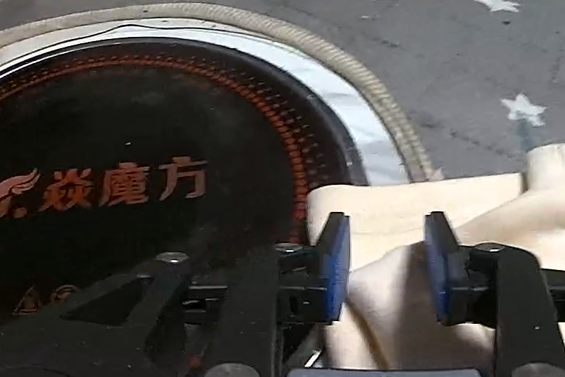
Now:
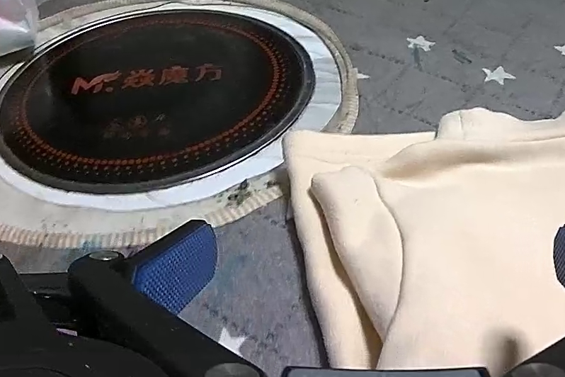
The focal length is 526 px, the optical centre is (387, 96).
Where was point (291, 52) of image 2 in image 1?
[319, 129]
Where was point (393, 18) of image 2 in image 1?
[469, 55]
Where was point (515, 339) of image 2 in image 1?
out of view
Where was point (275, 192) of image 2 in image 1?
out of view
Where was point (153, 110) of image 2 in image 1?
[90, 271]
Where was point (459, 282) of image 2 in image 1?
out of view
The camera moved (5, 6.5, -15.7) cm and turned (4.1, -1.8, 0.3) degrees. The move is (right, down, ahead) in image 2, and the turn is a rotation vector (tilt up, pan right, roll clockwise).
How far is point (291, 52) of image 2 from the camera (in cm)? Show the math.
Same point in image 1: (319, 129)
Lens distortion: small
Without the rotation = (319, 129) rotated by (-4.1, 1.8, -0.3) degrees = (336, 167)
Shift in y = 167 - 52 = 115 px
Pixels from centre = 167 - 96 = 71 px
Depth = (focal length * move down - pixels from centre * move ahead) / shift = (526 * 6.5 - 71 * (-15.7)) / 115 = (3419 - (-1114.7)) / 115 = 4533.7 / 115 = 39.4 cm
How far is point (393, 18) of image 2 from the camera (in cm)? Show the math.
Same point in image 1: (469, 55)
Lens distortion: small
Without the rotation = (469, 55) rotated by (-4.1, 1.8, -0.3) degrees = (486, 92)
Shift in x = 486 - 393 = 93 px
Pixels from centre = 486 - 387 = 99 px
Depth = (focal length * move right - pixels from centre * move ahead) / shift = (526 * 5 - 99 * (-15.7)) / 93 = (2630 - (-1554.3)) / 93 = 4184.3 / 93 = 45.0 cm
